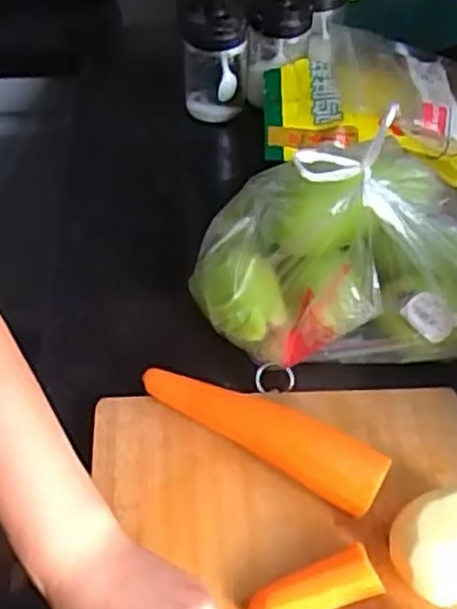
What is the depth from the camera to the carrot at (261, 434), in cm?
49.6
